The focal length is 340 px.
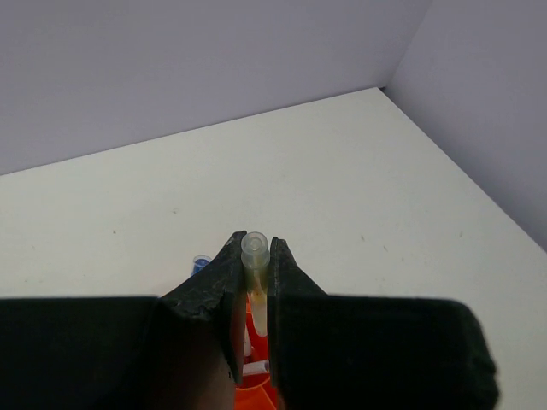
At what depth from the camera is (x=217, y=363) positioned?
2.35 inches

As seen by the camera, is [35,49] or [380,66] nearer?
[35,49]

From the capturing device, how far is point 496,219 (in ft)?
1.92

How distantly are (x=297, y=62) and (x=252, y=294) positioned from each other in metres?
0.54

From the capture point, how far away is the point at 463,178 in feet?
2.07

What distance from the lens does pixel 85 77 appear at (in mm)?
410

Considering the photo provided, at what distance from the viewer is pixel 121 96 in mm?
455

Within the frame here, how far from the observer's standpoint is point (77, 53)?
384 mm

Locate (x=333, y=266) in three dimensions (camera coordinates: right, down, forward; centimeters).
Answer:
(8.4, 8.1, 47.0)

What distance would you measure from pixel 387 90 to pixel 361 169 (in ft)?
1.00

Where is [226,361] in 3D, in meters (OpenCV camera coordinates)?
(-0.010, 0.032, 0.069)

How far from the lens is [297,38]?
1.751ft

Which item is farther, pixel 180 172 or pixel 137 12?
pixel 180 172

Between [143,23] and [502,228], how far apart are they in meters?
0.64

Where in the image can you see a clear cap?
[254, 244]

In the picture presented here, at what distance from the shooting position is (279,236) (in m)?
0.48

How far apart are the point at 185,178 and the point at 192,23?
212 mm

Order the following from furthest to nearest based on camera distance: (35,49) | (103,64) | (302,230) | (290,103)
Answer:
(290,103)
(302,230)
(103,64)
(35,49)
